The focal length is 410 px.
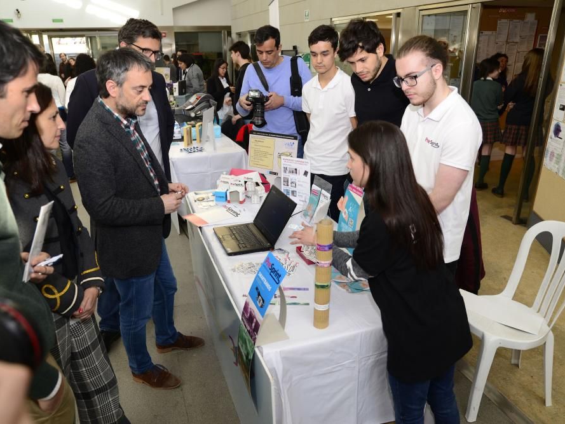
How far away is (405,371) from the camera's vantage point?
1.32m

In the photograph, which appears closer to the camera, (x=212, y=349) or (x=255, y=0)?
(x=212, y=349)

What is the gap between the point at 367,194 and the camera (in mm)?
1291

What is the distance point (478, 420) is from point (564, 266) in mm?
798

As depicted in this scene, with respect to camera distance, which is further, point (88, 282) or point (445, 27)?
point (445, 27)

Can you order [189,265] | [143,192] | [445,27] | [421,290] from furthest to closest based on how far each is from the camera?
[445,27] > [189,265] > [143,192] > [421,290]

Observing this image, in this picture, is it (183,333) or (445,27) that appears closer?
(183,333)

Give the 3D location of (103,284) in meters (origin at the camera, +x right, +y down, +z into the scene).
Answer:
(-0.67, 0.27, 1.54)

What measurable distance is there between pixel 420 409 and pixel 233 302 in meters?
0.76

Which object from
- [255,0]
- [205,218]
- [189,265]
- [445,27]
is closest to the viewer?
[205,218]

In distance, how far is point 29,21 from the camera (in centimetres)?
1052

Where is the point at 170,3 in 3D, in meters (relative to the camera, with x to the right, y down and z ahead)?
(-3.11, -5.75, 11.30)

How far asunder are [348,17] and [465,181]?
512 centimetres

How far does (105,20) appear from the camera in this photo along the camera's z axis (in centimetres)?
1095

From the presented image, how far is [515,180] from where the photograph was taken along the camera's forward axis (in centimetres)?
552

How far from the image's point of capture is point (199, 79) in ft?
24.1

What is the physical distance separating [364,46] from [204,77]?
11.2 meters

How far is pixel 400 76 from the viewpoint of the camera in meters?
1.77

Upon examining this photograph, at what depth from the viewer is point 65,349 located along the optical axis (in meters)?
1.39

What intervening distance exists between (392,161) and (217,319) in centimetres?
135

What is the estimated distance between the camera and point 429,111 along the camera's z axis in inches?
69.0

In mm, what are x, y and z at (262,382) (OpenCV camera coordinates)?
(-66, 554, 1333)

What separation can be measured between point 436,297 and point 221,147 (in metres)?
3.02
